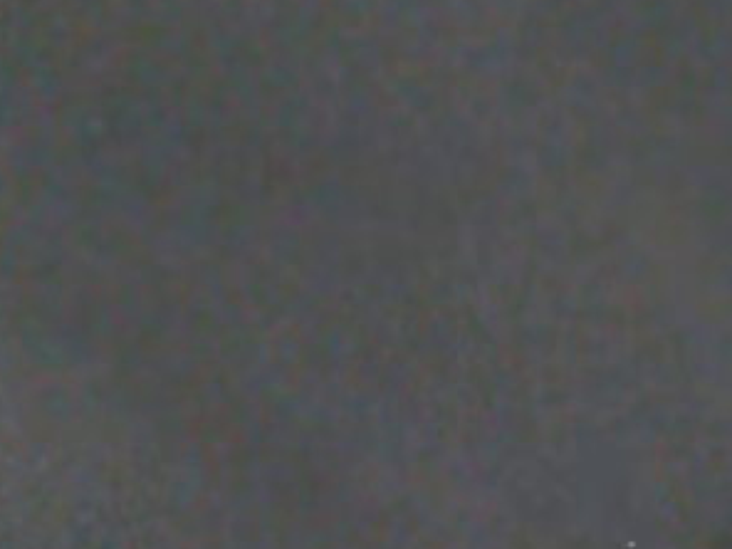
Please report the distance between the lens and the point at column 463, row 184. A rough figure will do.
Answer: Around 26cm
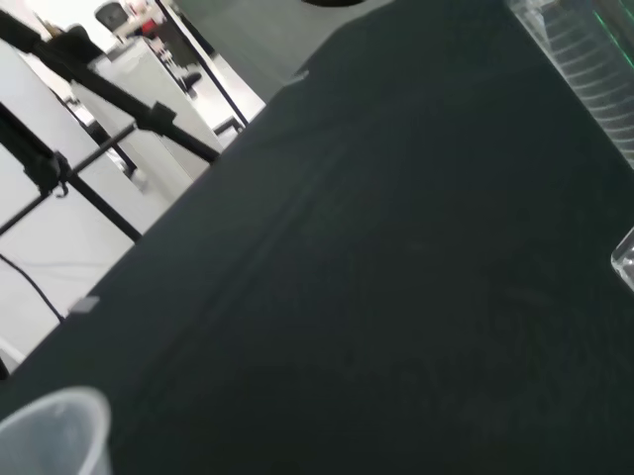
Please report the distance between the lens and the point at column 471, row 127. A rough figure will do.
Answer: Around 45cm
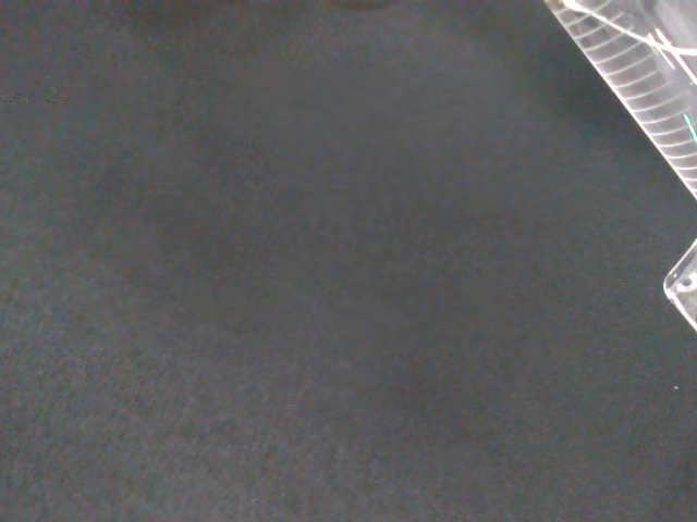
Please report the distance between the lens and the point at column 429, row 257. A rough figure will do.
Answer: Around 24cm
